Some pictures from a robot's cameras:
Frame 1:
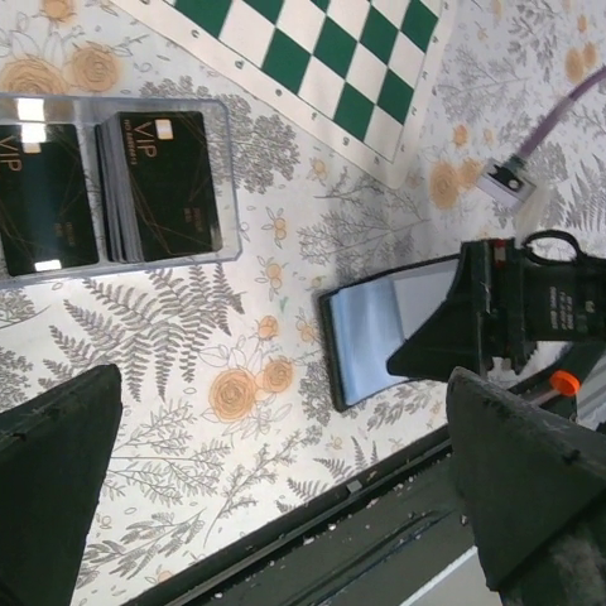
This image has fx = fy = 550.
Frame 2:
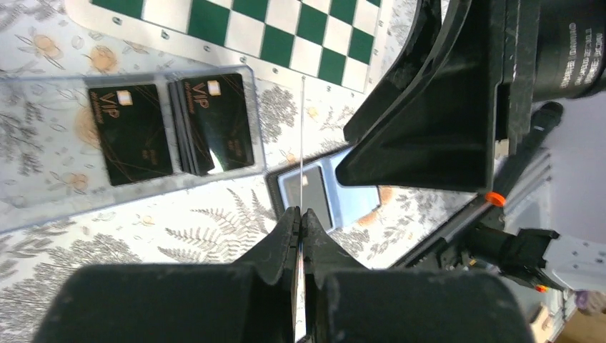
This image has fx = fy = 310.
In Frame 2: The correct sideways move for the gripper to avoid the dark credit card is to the right.
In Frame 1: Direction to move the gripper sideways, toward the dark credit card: left.
